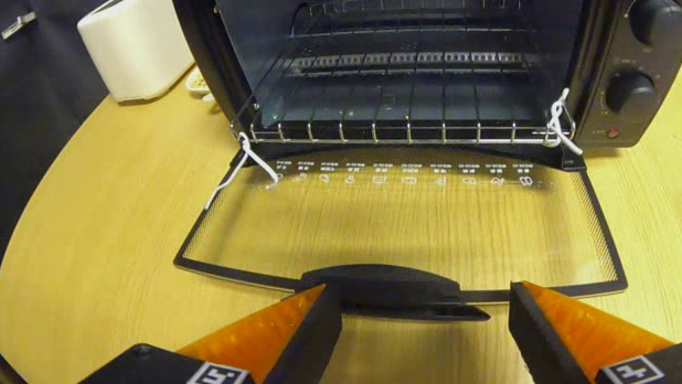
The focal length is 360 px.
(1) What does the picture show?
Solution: A gripper with orange-padded fingers faces a black toaster oven with its glass door lowered on a light wooden table, with a white object behind it at the left.
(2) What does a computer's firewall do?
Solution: Filters network traffic
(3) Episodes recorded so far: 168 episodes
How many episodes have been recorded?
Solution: So far, 168 episodes have been recorded.
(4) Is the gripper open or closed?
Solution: The gripper is open, with a gap between its two fingers.
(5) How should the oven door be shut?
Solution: Lift it gently by the black handle and swing it up until it closes, without forcing the hinges.
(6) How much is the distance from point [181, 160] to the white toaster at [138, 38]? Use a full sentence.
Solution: The real-world distance between point [181, 160] and the white toaster at [138, 38] is approximately 7.4 inches.
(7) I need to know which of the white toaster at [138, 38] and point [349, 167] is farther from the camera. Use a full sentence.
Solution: Between point [349, 167] and the white toaster at [138, 38], the one that lies farther from the camera is the white toaster at [138, 38].
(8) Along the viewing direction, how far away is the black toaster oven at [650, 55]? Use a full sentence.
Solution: The black toaster oven at [650, 55] lies at roughly 5.7 inches from the camera.
